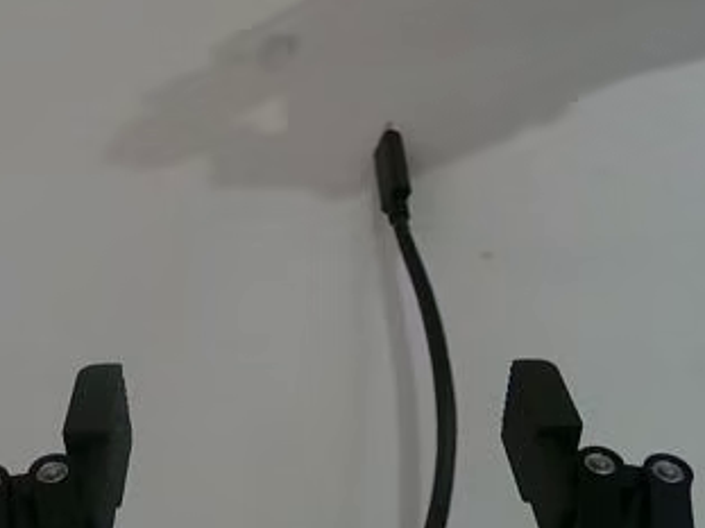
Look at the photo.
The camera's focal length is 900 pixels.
[INFO] distance to the surface at (132, 241) minus distance to the surface at (259, 429) (millimetres): 52
[INFO] 3D distance between the surface at (350, 279) and the surface at (672, 116) (millimetres): 129
[INFO] depth offset the surface at (452, 82) relative to the surface at (699, 279) (millimetres): 58
[INFO] the surface at (350, 279) depth value (millimetres): 328
[INFO] camera-to-surface at (672, 116) distance (millimetres): 330
[INFO] distance between the surface at (132, 241) and the surface at (699, 279) (millimetres): 210
[INFO] camera range to the surface at (363, 338) (millimetres): 316
